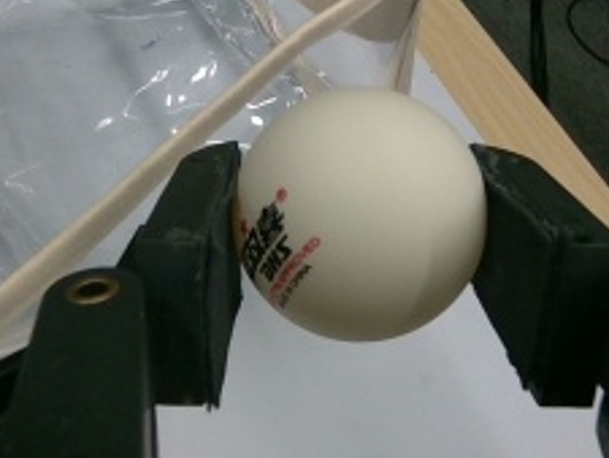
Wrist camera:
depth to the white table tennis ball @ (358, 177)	82 mm
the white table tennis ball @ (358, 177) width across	36 mm
